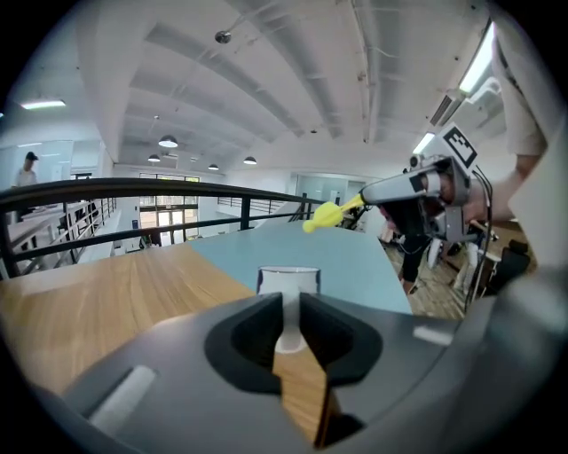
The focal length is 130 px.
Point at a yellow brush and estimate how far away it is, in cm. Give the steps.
Pixel: (328, 215)
Endpoints: (328, 201), (336, 224)
Apparent span = √((336 − 328)² + (224 − 201)²) = 24 px
True span ≈ 3.4 cm
Distance = focal length × true span ÷ apparent span = 130 × 3.4 ÷ 24 = 18.4 cm
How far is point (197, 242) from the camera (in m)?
0.523
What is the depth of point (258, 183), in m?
6.327
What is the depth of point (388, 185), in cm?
14.0
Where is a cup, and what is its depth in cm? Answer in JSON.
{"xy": [290, 281], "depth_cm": 11.3}
